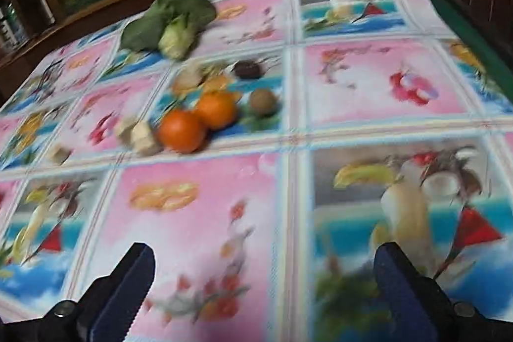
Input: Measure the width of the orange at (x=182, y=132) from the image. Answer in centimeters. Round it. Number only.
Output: 3
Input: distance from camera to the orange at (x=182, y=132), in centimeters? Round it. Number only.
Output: 20
